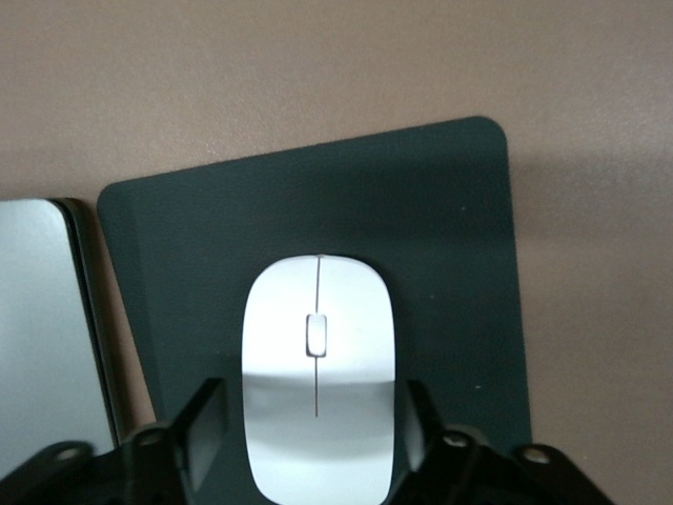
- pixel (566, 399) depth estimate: 17.0 centimeters
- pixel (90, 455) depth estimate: 10.4 centimeters
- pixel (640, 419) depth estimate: 16.9 centimeters
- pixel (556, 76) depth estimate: 14.6 centimeters
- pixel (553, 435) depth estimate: 17.3 centimeters
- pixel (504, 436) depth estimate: 17.4 centimeters
